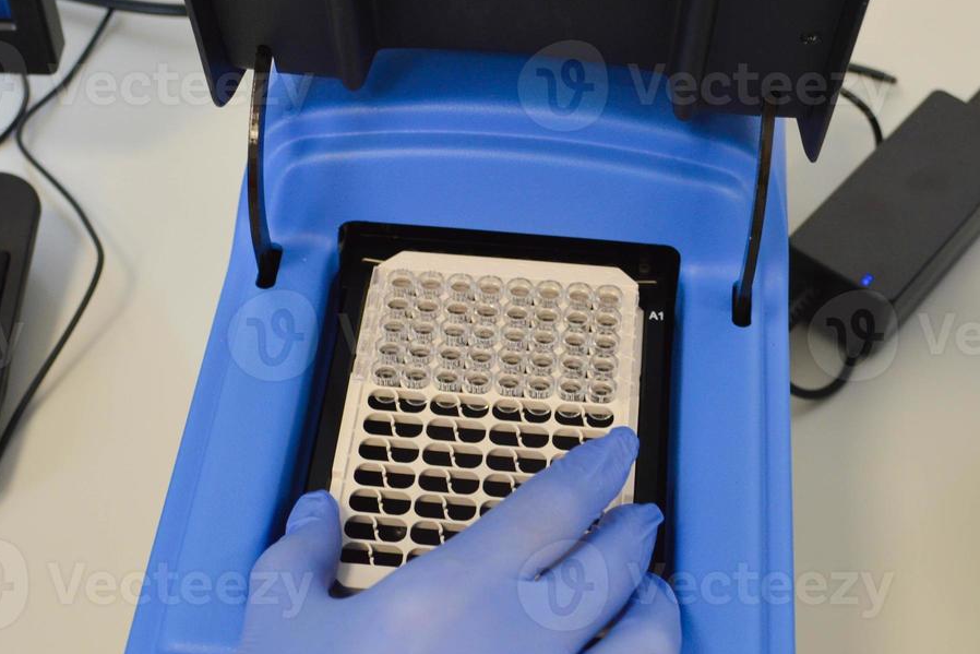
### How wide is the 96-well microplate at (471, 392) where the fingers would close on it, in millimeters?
101 millimeters

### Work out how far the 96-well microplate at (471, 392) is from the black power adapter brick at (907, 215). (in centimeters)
19.8 centimeters

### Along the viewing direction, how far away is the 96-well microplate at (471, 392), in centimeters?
54.3 centimeters

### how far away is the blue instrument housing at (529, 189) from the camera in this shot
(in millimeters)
583 millimeters

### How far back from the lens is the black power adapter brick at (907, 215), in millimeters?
653 millimeters

